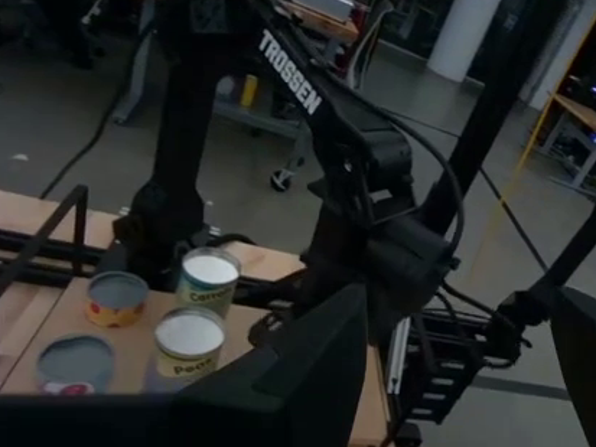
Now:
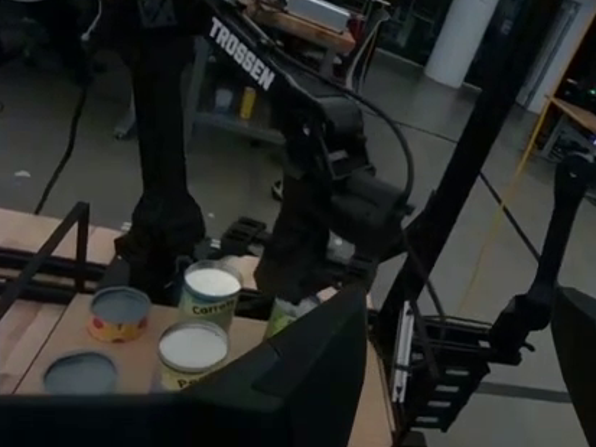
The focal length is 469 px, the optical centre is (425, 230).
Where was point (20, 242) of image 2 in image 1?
[17, 225]
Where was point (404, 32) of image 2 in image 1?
[407, 24]
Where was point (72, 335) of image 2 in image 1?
[69, 318]
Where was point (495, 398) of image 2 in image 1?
[489, 392]
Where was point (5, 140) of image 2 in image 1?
[3, 122]
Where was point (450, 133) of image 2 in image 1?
[452, 127]
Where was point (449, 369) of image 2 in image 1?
[445, 362]
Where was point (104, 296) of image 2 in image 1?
[101, 280]
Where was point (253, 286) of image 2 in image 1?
[252, 275]
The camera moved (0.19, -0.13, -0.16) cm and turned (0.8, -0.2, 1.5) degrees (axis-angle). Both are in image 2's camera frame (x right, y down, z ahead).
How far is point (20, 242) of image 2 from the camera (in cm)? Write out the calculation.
Match in image 1: (17, 225)
Lens distortion: too large to triangulate
Depth by eye ≈ 66.7 cm
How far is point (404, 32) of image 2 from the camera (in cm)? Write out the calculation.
Match in image 1: (407, 24)
Lens distortion: small
Without the rotation = (407, 24) rotated by (-0.8, 0.2, -1.5) degrees = (403, 32)
Shift in x = 403 − 404 = -1 px, too small to triangulate
Depth by eye ≈ 544.5 cm
